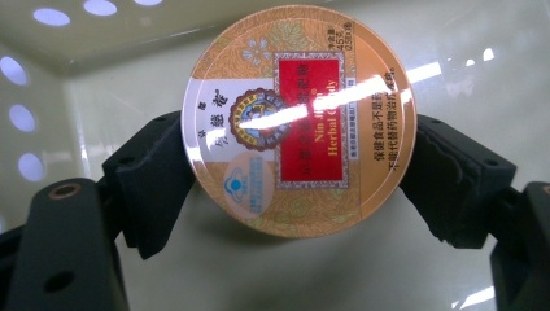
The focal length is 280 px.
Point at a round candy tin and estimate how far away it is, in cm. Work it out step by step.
Location: (298, 115)
Opposite edges: (182, 121), (415, 121)
Span in pixels = 415 − 182 = 233 px
Real span ≈ 6.3 cm
Depth = focal length × real span ÷ span in pixels = 280 × 6.3 ÷ 233 = 7.6 cm
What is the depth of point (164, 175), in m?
0.076
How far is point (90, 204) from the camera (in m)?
0.061
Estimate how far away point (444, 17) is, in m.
0.107
